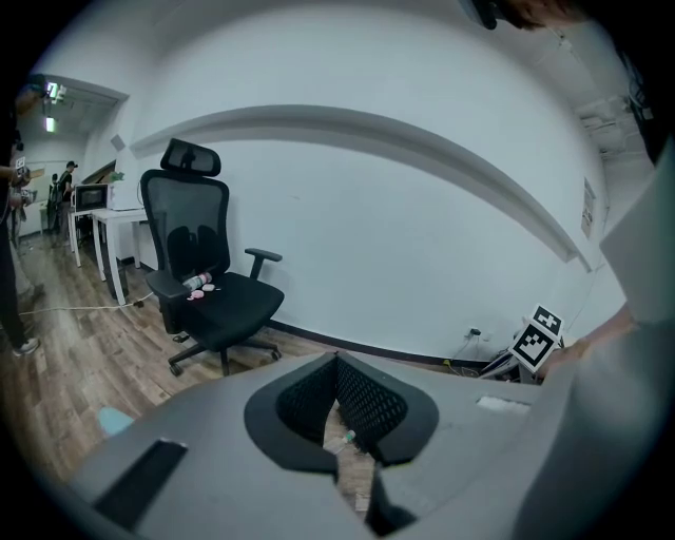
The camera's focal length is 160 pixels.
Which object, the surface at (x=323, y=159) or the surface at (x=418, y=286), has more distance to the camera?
surface at (x=418, y=286)
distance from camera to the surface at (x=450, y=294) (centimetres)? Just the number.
96.1
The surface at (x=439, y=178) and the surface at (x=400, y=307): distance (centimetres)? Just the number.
85.1
